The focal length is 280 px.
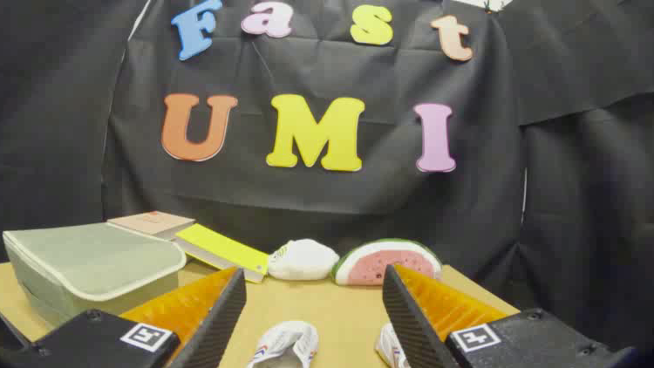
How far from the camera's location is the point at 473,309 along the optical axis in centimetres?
9.4

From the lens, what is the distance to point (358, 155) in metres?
1.03

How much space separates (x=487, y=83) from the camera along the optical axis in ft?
3.38

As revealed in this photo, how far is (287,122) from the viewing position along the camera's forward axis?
3.378 ft

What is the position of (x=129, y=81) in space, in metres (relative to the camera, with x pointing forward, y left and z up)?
(0.968, 0.911, 0.509)

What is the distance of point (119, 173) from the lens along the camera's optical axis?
98.1 centimetres

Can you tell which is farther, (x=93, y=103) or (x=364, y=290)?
(x=93, y=103)

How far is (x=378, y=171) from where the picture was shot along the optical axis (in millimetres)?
1032

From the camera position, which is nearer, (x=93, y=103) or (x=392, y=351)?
(x=392, y=351)

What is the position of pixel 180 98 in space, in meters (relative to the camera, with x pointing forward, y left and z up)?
(1.019, 0.623, 0.401)

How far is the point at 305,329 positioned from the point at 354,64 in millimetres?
1051

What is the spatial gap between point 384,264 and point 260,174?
0.58 metres

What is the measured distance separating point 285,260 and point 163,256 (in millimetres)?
348

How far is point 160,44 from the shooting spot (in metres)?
1.01

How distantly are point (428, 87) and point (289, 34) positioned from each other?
64.5 centimetres

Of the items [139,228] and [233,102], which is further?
[233,102]

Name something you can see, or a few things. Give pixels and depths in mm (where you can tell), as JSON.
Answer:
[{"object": "white soft toy", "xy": [302, 260], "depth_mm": 716}, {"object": "storage box", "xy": [93, 266]}, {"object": "yellow-green book", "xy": [223, 248], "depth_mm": 718}, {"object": "tan book", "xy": [152, 224], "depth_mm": 705}, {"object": "watermelon-slice toy", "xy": [386, 262]}]

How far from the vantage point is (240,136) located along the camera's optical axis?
102.7 cm
